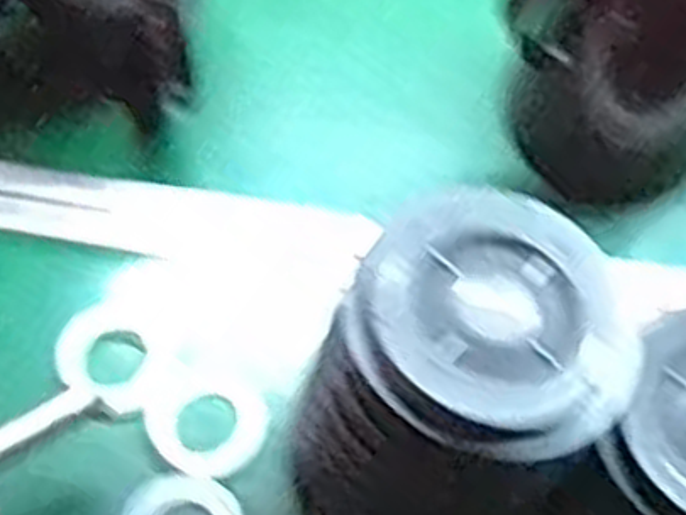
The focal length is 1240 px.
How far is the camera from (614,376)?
0.524 metres

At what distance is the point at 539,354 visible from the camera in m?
0.515

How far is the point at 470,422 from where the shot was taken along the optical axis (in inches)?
19.80

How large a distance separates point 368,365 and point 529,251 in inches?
3.42

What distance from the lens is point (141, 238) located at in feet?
2.408

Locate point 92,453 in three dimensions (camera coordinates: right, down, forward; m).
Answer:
(-0.130, 0.101, 0.628)

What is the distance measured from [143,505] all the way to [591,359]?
0.243m

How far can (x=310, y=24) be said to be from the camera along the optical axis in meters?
0.831

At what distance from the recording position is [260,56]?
0.830 m

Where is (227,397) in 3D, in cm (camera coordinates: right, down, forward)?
(-6.2, 7.5, 65.6)

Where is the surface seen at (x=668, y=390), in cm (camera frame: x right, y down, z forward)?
(14.7, 6.2, 57.1)

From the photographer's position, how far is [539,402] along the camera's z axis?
1.665 ft

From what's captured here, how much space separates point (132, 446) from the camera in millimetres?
632

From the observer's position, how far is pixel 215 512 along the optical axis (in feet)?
2.042

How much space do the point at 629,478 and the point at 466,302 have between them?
0.122 meters
